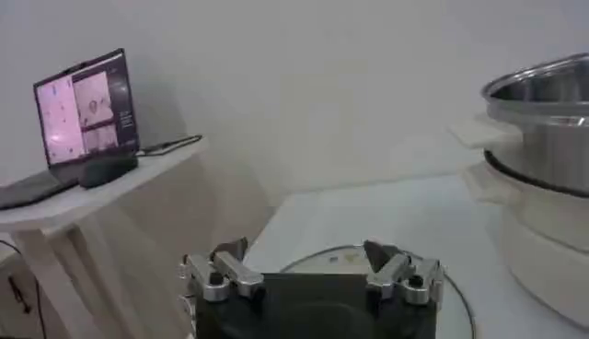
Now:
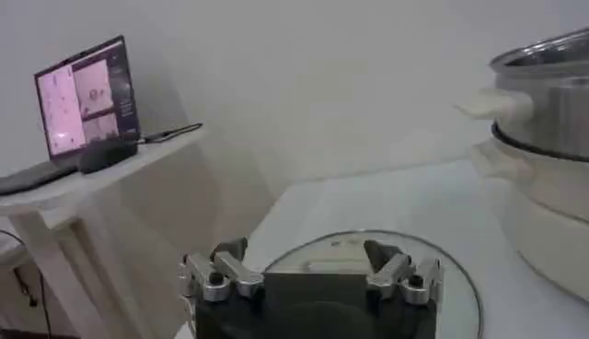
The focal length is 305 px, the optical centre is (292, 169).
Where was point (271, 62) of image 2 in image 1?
[270, 75]
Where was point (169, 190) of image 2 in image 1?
[168, 199]
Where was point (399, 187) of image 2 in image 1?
[396, 200]
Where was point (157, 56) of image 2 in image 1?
[157, 68]
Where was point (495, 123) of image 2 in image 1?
[486, 150]
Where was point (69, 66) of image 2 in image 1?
[69, 77]
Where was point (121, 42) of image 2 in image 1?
[122, 55]
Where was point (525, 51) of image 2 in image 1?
[516, 76]
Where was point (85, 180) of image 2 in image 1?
[85, 196]
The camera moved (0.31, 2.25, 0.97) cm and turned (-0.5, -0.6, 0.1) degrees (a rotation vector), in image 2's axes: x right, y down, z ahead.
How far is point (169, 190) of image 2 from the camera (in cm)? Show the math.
Same point in image 1: (168, 199)
Lens distortion: small
Without the rotation = (168, 199) rotated by (0.5, 0.6, -0.1) degrees = (172, 196)
Shift in y = 196 − 190 = 6 px, too small to triangulate
Depth ≈ 97.9 cm
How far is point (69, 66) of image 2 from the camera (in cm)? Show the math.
Same point in image 1: (69, 77)
Lens distortion: small
Without the rotation = (69, 77) rotated by (0.5, 0.6, -0.1) degrees = (73, 75)
Shift in y = 75 − 66 = 9 px, too small to triangulate
Depth ≈ 82.7 cm
